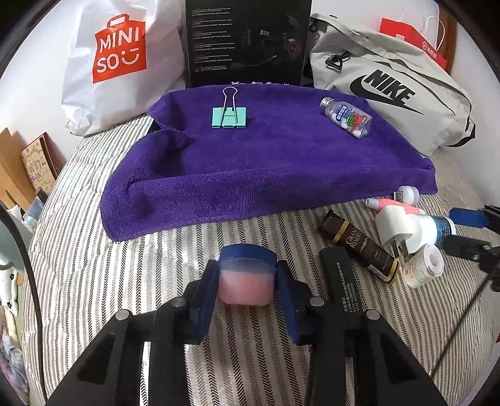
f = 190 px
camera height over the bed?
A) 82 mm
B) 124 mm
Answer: B
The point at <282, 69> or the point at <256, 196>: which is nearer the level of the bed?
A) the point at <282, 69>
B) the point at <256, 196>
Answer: B
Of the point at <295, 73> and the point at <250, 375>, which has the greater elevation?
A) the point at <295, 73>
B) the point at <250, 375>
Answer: A
